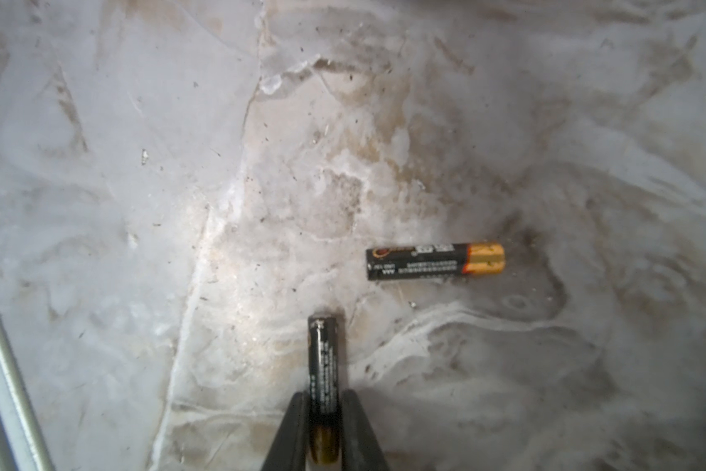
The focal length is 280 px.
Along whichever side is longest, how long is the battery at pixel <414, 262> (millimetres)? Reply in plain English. Maybe 43 mm.
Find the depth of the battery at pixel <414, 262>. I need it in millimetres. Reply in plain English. It's about 89 mm away.
